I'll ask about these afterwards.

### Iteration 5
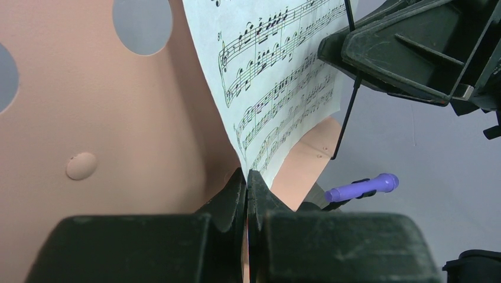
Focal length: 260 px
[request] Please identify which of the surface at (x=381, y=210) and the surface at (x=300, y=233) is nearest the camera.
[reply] surface at (x=300, y=233)
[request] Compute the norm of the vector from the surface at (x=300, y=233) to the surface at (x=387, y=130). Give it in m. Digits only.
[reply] 0.730

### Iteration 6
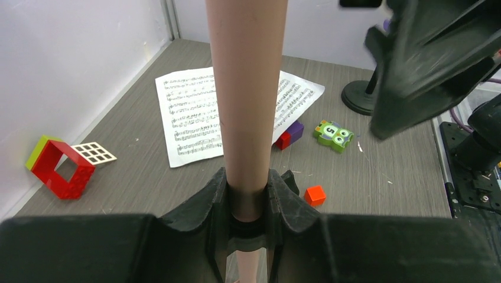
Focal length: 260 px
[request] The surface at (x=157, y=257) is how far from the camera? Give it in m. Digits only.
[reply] 0.043
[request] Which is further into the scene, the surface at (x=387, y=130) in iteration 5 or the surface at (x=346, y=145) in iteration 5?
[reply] surface at (x=346, y=145) in iteration 5
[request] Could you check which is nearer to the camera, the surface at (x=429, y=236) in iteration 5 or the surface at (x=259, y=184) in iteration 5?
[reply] surface at (x=259, y=184) in iteration 5
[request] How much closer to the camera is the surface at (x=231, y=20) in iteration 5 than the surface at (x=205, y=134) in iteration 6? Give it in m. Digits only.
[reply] 0.438
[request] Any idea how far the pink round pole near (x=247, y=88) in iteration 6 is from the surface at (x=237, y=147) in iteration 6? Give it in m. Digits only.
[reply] 0.027
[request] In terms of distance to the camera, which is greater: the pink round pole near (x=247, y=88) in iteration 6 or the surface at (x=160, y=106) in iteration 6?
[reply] surface at (x=160, y=106) in iteration 6
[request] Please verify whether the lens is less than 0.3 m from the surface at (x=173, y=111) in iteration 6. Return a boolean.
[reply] False
